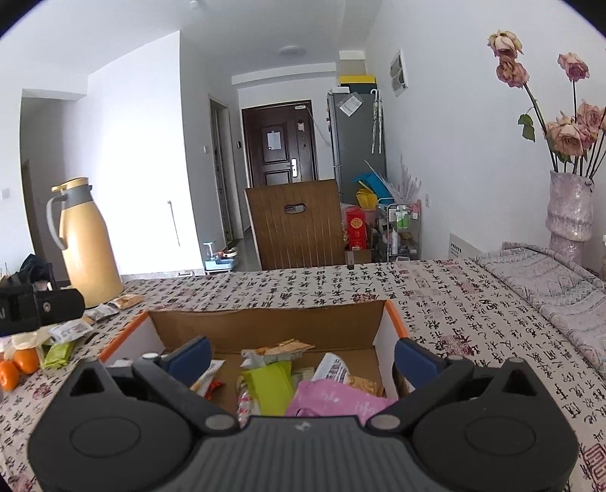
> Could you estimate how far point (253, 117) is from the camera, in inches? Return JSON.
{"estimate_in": 164.9}
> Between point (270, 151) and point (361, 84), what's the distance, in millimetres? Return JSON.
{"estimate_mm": 2218}
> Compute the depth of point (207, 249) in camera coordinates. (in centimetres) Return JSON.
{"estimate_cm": 289.4}
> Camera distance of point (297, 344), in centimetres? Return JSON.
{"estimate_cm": 30.7}
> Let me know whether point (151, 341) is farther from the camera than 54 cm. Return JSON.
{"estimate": false}
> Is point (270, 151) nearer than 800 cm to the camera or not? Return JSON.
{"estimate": true}
